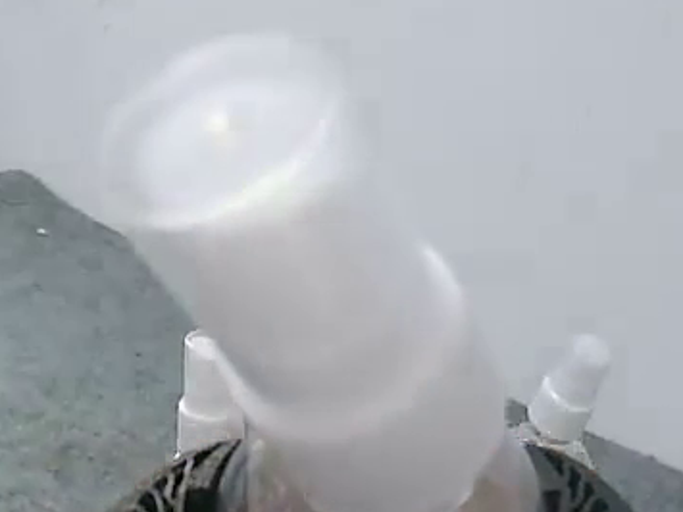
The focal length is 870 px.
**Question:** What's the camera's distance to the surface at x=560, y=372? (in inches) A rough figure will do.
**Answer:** around 13 inches

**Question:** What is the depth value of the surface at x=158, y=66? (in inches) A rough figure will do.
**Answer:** around 26 inches

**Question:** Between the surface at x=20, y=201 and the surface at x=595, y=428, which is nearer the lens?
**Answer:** the surface at x=595, y=428

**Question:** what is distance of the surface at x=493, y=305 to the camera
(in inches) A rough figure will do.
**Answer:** around 22 inches

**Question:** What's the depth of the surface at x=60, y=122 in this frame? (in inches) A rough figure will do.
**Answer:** around 29 inches

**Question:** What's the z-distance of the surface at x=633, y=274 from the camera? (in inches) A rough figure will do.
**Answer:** around 19 inches

